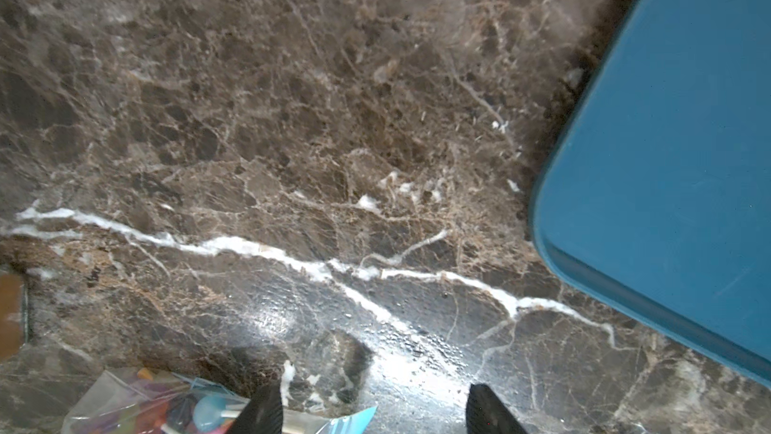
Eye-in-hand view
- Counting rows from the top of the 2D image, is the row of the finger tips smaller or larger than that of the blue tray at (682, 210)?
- The row number is larger for the finger tips.
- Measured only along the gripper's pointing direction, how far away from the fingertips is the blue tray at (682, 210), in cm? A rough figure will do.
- Around 7 centimeters.
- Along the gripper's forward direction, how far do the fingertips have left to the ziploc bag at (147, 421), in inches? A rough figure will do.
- Around 1 inch.
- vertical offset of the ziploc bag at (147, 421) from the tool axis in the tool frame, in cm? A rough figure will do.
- It's 5 centimeters down.
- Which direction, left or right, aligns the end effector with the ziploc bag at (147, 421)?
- Left.
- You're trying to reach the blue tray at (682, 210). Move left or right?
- Right.
